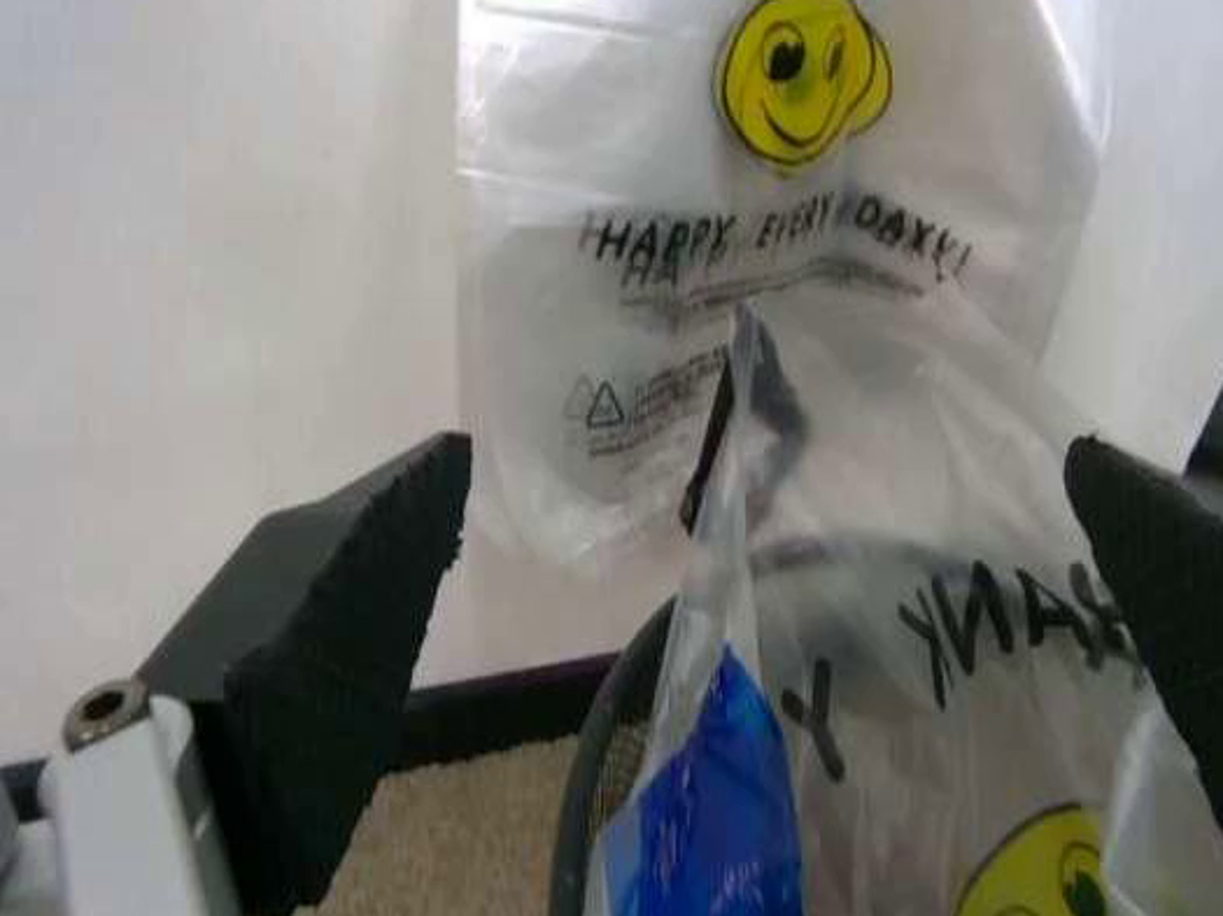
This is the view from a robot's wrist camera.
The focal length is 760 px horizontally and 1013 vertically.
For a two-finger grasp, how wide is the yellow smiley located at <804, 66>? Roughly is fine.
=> I'd say 7 centimetres.
